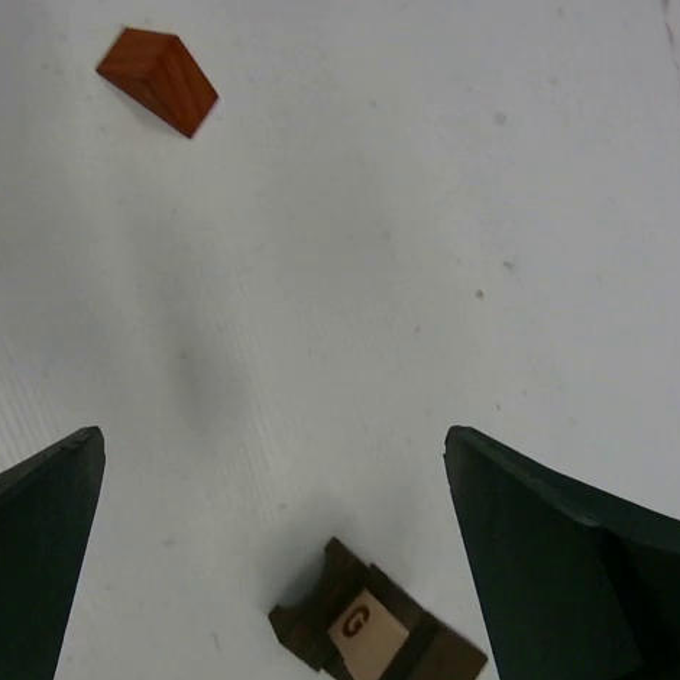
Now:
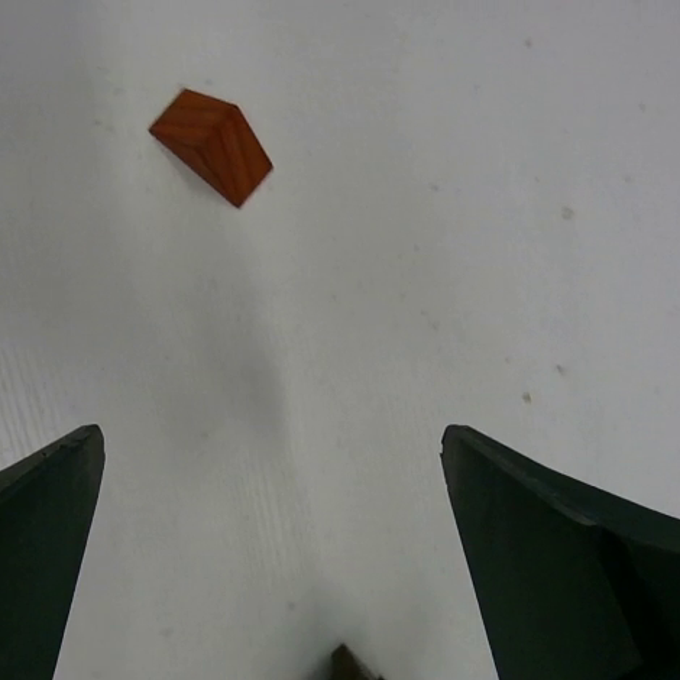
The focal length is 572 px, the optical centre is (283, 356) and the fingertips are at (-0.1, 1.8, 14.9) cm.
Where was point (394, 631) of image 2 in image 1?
[380, 521]
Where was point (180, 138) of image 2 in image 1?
[126, 72]
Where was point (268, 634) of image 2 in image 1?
[263, 534]
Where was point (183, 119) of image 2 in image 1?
[127, 55]
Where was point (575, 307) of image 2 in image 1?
[516, 209]
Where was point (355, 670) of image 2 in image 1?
[347, 556]
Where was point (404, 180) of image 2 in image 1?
[344, 99]
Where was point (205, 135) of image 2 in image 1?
[150, 67]
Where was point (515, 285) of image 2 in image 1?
[458, 193]
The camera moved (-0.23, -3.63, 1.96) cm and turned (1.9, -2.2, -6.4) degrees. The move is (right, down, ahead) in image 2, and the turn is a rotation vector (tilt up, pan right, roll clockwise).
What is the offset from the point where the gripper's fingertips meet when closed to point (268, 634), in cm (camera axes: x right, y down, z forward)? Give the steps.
Match in image 1: (263, 534)
Lens distortion: small
With the camera's turn undone = (263, 534) rotated by (-1.9, 2.2, 6.4) degrees = (264, 553)
Disparity in y = 553 - 634 = -81 px
Pixels from centre = 553 - 356 = 197 px
Depth = (focal length × move down - pixels from centre × move ahead) / disparity = (572 × (-3.63) - 197 × 1.96) / (-81) = (-2076.36 - 386.12) / (-81) = -2462.48 / (-81) = 30.4 cm
Right of the camera ≈ -0.8 cm
Down from the camera ≈ 15.0 cm
Offset = (right, down, depth) - fingertips = (-0.8, 15.0, 30.4) - (-0.1, 1.8, 14.9) = (-0.7, 13.2, 15.5) cm
Between the fingers? no
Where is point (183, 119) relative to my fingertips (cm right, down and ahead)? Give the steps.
Match in image 1: (127, 55)
Lens distortion: small
With the camera's turn undone = (127, 55) rotated by (-1.9, 2.2, 6.4) degrees = (185, 67)
Disparity in y = 67 - 119 = -52 px
Pixels from centre = 67 - 356 = -289 px
Depth = (focal length × move down - pixels from centre × move ahead) / disparity = (572 × (-3.63) - (-289) × 1.96) / (-52) = (-2076.36 - (-566.44)) / (-52) = -1509.92 / (-52) = 29.0 cm
Right of the camera = (x - centre x) × depth / focal length = (183 - 283) × 29.0 / 572 = -5.1 cm
Down from the camera = (y - centre y) × depth / focal length = (119 - 356) × 29.0 / 572 = -12.0 cm
Offset = (right, down, depth) - fingertips = (-5.1, -12.0, 29.0) - (-0.1, 1.8, 14.9) = (-5.0, -13.8, 14.1) cm
Between the fingers? no
